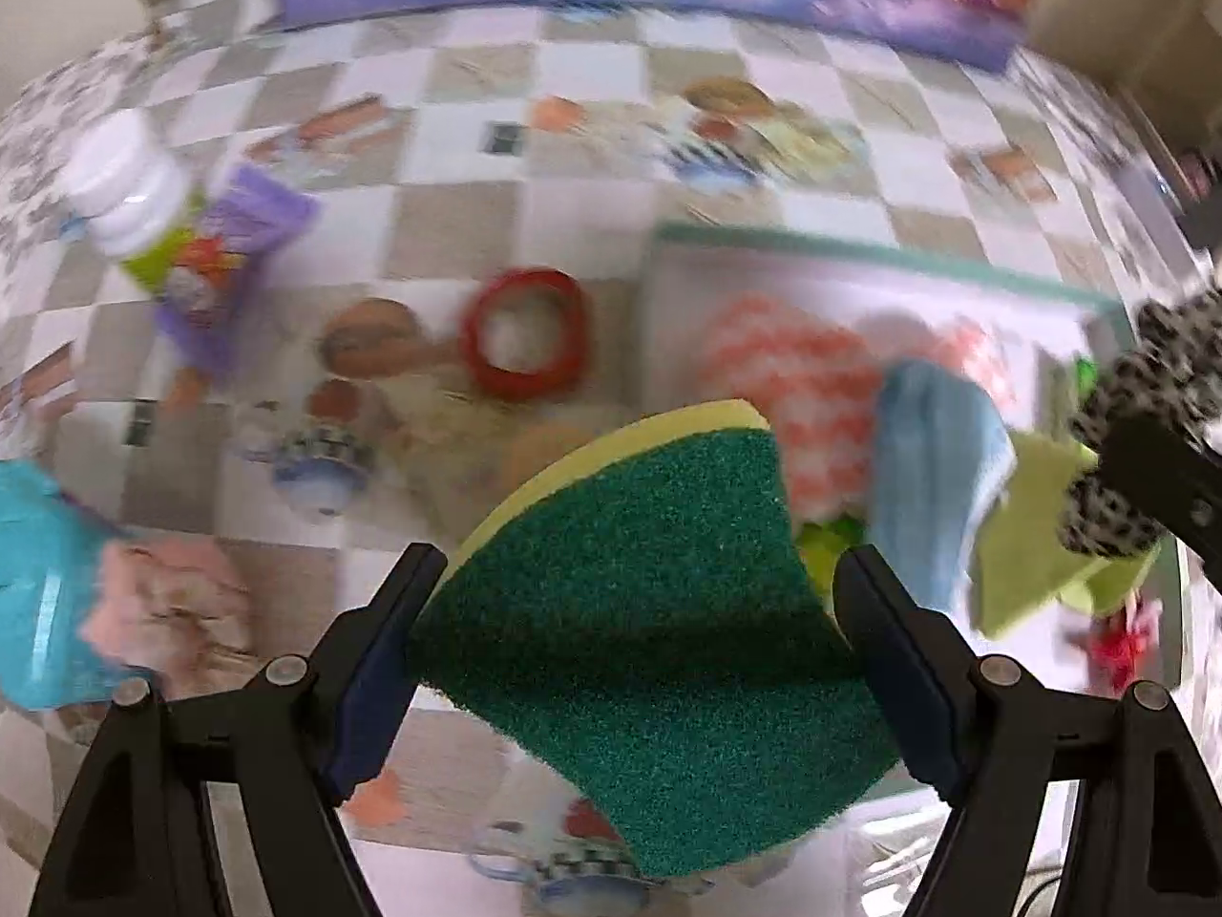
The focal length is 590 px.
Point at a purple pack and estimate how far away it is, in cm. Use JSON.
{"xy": [228, 274], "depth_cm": 20.7}
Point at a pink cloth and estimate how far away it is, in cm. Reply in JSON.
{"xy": [176, 608], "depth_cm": 15.6}
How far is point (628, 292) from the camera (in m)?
0.259
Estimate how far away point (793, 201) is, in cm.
29.0
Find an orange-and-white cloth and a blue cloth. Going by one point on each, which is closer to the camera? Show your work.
Orange-and-white cloth: pixel (784, 362), depth ≈ 20.2 cm
Blue cloth: pixel (937, 465), depth ≈ 17.9 cm
Compare the depths: 17.9 < 20.2
Closer to the camera: blue cloth
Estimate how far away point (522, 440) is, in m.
0.217
